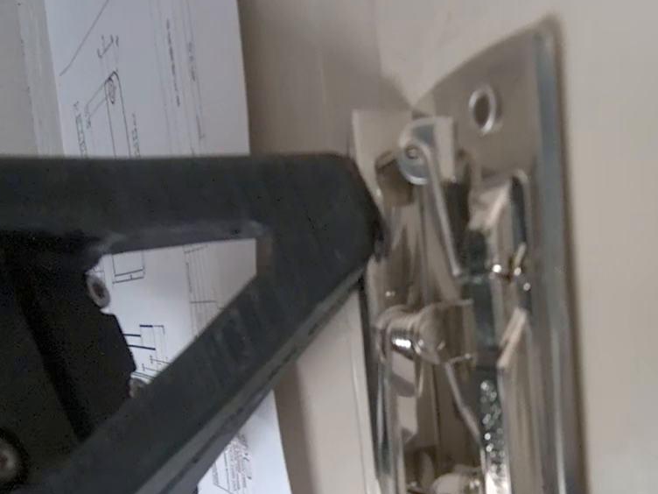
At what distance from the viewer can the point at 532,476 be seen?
7.5 centimetres

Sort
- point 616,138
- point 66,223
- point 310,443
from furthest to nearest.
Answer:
point 310,443, point 66,223, point 616,138

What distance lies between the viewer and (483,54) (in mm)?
83

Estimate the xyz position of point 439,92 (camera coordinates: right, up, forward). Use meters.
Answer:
(0.018, 0.021, 0.093)

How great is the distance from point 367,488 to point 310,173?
6.2cm

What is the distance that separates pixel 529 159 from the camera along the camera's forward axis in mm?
74

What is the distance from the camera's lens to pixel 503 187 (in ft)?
0.259

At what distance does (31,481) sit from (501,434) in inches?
2.71

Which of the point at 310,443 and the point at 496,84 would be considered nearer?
the point at 496,84

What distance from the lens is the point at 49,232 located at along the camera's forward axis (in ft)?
0.311

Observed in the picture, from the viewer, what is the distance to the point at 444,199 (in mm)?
89

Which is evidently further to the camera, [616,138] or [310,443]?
[310,443]

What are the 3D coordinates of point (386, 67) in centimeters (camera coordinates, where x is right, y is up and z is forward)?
(1.1, 2.7, 10.6)

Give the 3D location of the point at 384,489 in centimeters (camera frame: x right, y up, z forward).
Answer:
(1.0, -4.1, 10.1)

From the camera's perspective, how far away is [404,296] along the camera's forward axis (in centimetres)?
9.7

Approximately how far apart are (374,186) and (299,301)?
2.3 cm

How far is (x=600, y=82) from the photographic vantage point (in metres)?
0.066

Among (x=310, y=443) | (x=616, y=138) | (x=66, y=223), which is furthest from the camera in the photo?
(x=310, y=443)

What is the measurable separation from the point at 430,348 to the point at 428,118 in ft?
0.108

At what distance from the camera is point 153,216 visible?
0.312 feet

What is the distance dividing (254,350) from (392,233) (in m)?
0.028
